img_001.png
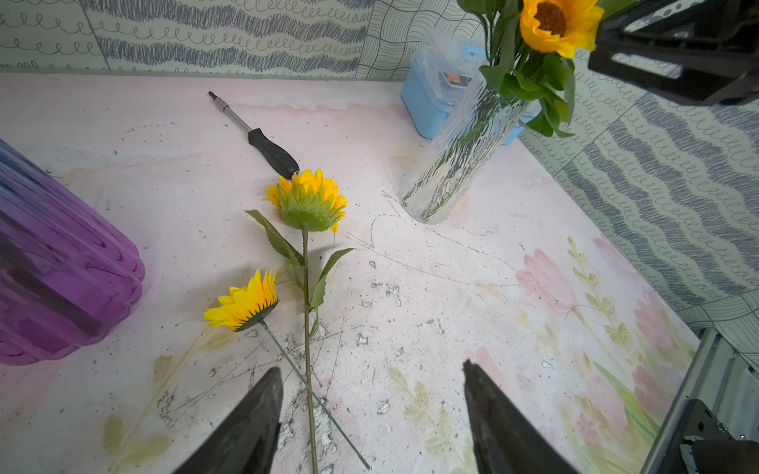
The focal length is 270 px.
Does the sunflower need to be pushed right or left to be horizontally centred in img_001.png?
left

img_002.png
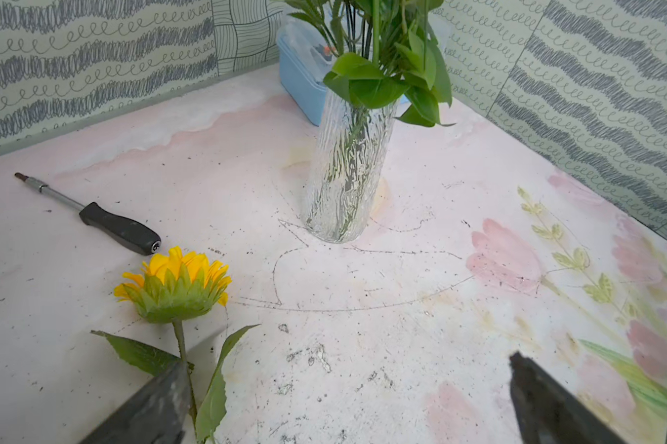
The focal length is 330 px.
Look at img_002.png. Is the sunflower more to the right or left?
left

